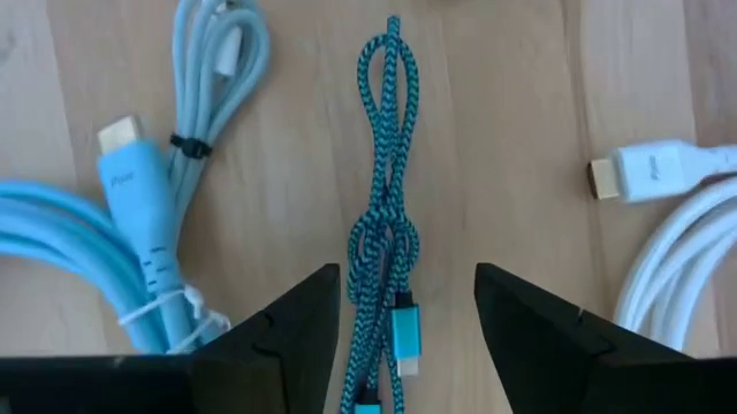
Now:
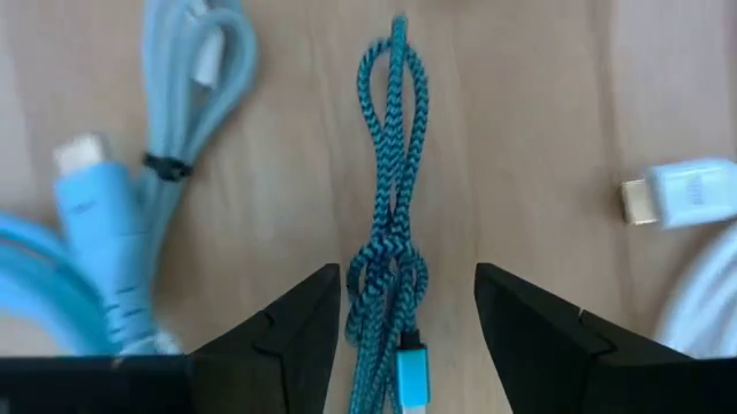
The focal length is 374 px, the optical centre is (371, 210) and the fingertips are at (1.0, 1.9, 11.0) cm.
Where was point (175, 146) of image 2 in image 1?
[198, 129]
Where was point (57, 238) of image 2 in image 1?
[97, 207]
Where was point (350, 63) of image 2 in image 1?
[351, 57]
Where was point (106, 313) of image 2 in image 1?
[142, 269]
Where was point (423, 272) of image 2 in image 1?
[415, 238]
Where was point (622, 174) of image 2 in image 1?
[593, 155]
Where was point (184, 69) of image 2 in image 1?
[207, 62]
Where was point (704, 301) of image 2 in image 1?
[661, 268]
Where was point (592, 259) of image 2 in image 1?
[566, 232]
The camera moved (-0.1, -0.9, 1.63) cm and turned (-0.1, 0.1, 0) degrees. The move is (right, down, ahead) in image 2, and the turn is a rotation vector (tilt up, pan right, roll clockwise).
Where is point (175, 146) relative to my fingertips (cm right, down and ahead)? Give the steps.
Same point in image 1: (198, 129)
Lens distortion: small
Without the rotation = (198, 129) rotated by (0.1, -0.1, 0) degrees = (197, 128)
Shift in x = 197 − 175 = 22 px
Pixels from centre = 197 − 371 = -174 px
Depth = (focal length × move right − pixels from centre × move ahead) / shift = (374 × (-0.1) − (-174) × 1.63) / 22 = (-37.4 − (-283.62)) / 22 = 246.22 / 22 = 11.2 cm
Right of the camera = (x − centre x) × depth / focal length = (175 − 371) × 11.2 / 374 = -5.9 cm
Down from the camera = (y − centre y) × depth / focal length = (146 − 210) × 11.2 / 374 = -1.9 cm
From the fingertips = (right, down, depth) − fingertips = (-5.9, -1.9, 11.2) − (1.0, 1.9, 11.0) = (-6.9, -3.8, 0.2) cm
Between the fingers? no
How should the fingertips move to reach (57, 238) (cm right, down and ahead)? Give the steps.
Same point in image 1: (97, 207)
Lens distortion: small
Without the rotation = (97, 207) rotated by (0.1, -0.1, 0) degrees = (96, 206)
Shift in x = 96 − 57 = 39 px
Pixels from centre = 96 − 371 = -275 px
Depth = (focal length × move right − pixels from centre × move ahead) / shift = (374 × (-0.1) − (-275) × 1.63) / 39 = (-37.4 − (-448.25)) / 39 = 410.85 / 39 = 10.5 cm
Right of the camera ≈ -9.0 cm
Down from the camera ≈ 0.8 cm
From the fingertips = (right, down, depth) − fingertips = (-9.0, 0.8, 10.5) − (1.0, 1.9, 11.0) = (-10.0, -1.1, -0.5) cm
Between the fingers? no
